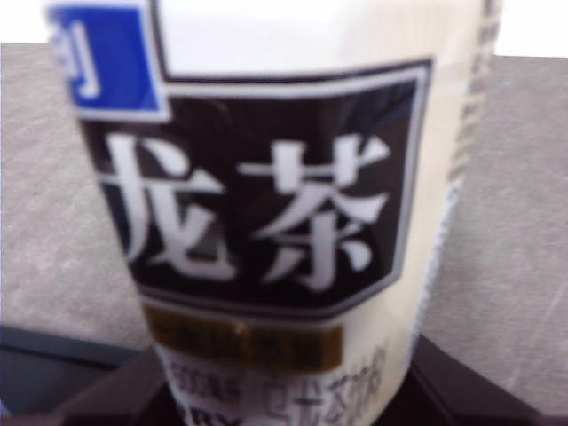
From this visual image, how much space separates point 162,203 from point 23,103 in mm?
487

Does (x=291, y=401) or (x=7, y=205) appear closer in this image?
(x=291, y=401)

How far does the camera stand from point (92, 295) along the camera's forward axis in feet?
0.767

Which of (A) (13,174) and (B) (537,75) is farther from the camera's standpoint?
(B) (537,75)

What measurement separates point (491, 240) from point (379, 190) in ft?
0.755

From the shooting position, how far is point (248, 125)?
43mm

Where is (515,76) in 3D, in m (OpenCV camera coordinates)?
(0.239, -0.144, 0.429)

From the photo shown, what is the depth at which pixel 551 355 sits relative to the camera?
0.192 m

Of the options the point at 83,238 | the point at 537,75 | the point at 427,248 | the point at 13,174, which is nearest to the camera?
the point at 427,248

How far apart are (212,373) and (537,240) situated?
0.249 metres

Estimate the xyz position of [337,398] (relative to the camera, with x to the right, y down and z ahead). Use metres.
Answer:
(0.007, 0.029, 0.064)

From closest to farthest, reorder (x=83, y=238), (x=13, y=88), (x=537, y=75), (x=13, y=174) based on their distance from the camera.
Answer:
(x=83, y=238)
(x=13, y=174)
(x=537, y=75)
(x=13, y=88)

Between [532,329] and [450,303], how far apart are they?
4.0 cm

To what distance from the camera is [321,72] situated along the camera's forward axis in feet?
0.136

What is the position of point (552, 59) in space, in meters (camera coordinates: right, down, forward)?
(0.298, -0.174, 0.457)

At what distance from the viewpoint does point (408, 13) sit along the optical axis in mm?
44

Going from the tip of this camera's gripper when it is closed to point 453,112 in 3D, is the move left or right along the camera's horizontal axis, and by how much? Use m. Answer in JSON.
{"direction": "right", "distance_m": 0.021}

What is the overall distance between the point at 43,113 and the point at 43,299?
263 mm

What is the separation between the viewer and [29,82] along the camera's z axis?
18.80 inches

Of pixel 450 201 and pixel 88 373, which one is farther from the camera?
pixel 88 373

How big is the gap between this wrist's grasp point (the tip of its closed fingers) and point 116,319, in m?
0.140

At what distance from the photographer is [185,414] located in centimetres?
7.2

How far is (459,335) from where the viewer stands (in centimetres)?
20.3

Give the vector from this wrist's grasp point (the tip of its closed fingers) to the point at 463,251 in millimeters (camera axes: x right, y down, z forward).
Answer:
(104, -5, 122)

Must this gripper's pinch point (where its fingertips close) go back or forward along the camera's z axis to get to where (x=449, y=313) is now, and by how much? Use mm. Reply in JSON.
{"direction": "forward", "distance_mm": 89}

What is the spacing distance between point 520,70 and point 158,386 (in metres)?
0.495

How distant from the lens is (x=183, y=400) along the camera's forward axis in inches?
2.72
